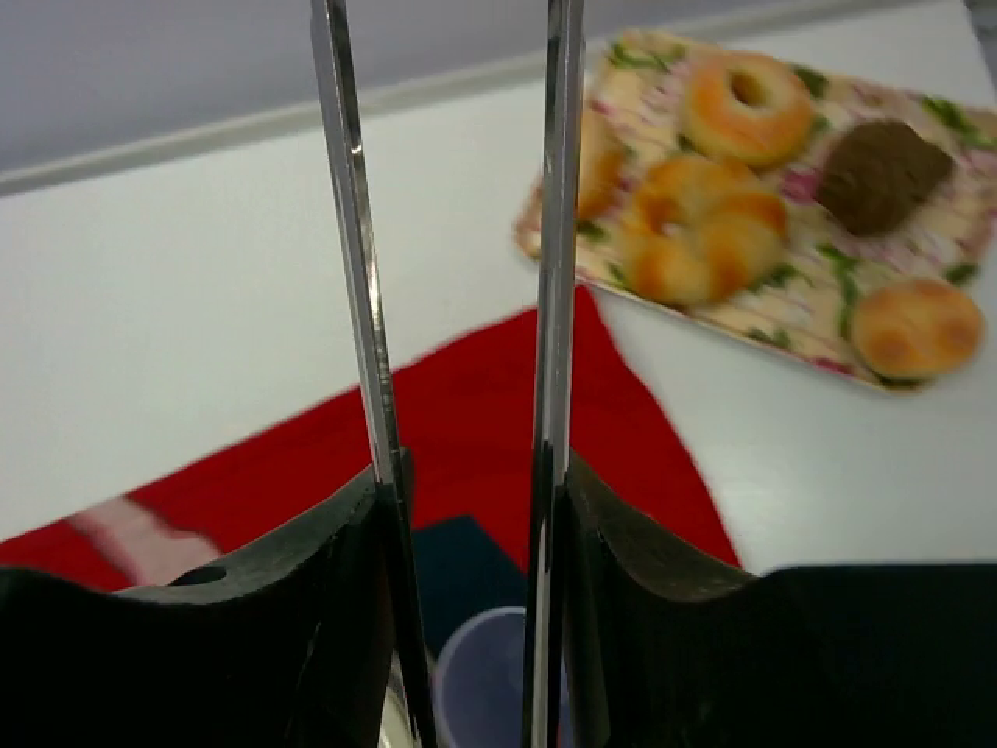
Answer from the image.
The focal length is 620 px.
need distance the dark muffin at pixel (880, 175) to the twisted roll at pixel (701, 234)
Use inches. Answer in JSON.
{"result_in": 4.5}
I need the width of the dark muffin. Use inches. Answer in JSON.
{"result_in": 2.7}
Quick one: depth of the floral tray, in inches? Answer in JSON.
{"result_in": 16.3}
